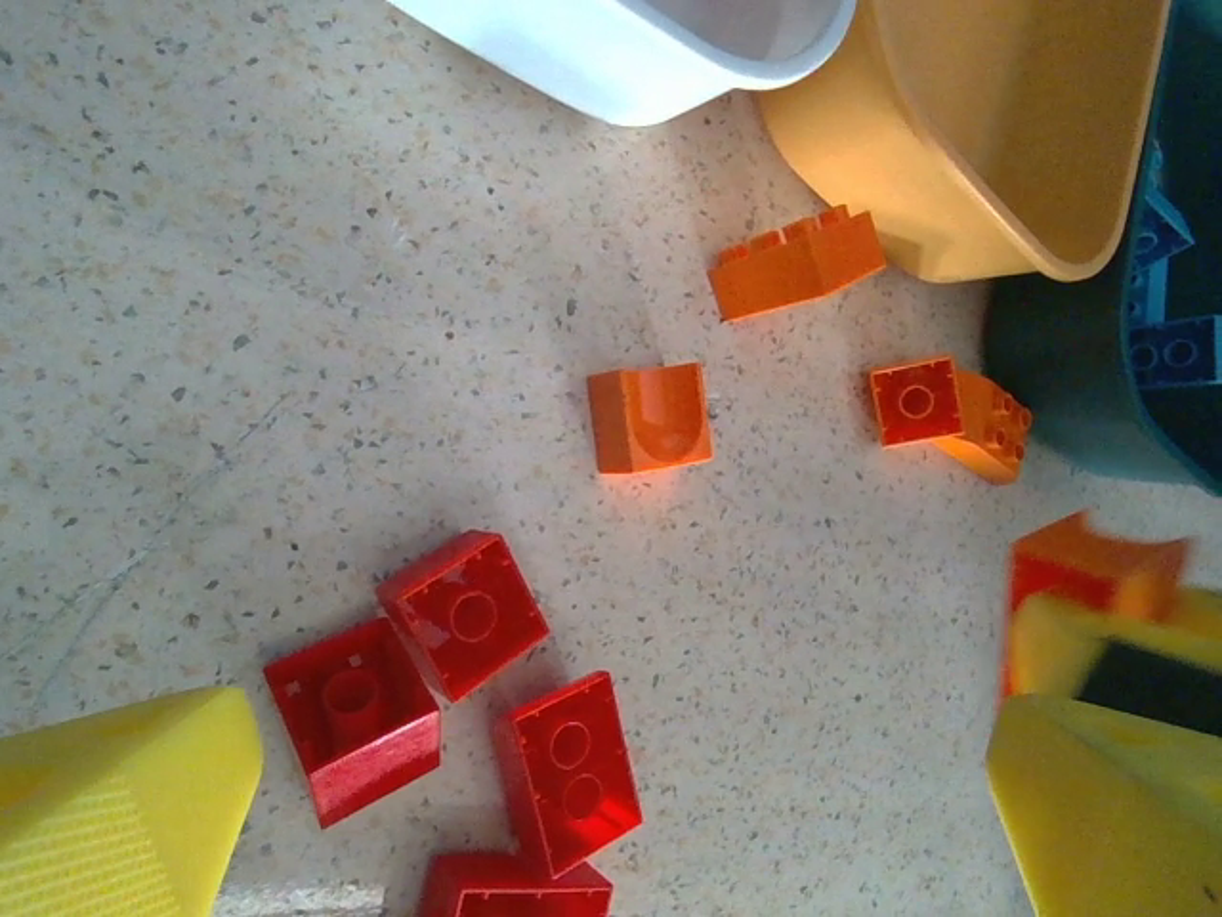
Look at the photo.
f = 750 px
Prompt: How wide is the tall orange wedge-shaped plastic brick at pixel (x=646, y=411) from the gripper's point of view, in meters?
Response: about 0.036 meters

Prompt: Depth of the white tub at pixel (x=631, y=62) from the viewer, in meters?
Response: about 0.187 meters

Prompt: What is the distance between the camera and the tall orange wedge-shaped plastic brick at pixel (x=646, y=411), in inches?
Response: about 9.0 inches

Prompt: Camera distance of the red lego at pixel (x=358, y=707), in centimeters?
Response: about 17.8 centimeters

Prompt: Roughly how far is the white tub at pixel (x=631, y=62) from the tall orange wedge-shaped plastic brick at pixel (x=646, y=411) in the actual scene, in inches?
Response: about 3.8 inches

